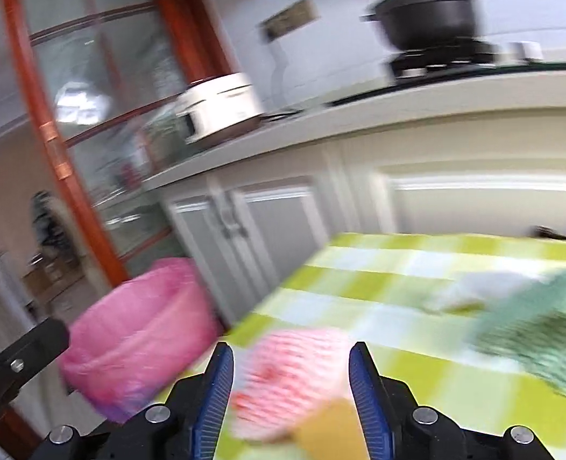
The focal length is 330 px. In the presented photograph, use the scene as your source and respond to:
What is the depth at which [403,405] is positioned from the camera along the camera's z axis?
3.13 inches

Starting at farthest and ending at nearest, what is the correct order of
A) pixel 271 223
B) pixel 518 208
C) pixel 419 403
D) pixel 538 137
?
pixel 271 223 > pixel 518 208 > pixel 538 137 > pixel 419 403

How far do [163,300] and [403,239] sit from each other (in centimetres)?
39.6

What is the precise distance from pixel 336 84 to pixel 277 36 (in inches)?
12.25

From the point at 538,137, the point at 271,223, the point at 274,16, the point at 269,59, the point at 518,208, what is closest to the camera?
the point at 538,137

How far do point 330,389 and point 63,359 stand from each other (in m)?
0.362

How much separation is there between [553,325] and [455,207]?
0.270 m

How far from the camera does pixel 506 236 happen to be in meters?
0.361

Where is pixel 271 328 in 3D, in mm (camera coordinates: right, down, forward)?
(-13, 117, 384)

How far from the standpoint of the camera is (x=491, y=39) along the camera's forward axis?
66.1 centimetres

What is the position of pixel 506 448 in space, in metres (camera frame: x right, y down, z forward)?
(0.057, 0.053, 0.055)

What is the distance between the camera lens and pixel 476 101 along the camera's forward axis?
0.315 m

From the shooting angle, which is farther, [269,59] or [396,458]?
[269,59]

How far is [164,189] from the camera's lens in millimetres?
1047

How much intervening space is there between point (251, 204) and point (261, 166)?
0.122m

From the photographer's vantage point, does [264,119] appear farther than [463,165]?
Yes

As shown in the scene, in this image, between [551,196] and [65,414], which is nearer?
[551,196]

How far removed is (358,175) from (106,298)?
1.539 feet

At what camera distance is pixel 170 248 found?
4.309ft

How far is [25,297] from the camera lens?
3452 millimetres

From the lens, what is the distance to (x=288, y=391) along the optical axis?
8.21 inches

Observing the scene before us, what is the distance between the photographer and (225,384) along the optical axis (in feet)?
0.349

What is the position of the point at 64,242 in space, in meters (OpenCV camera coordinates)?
(-1.600, 0.046, 2.061)
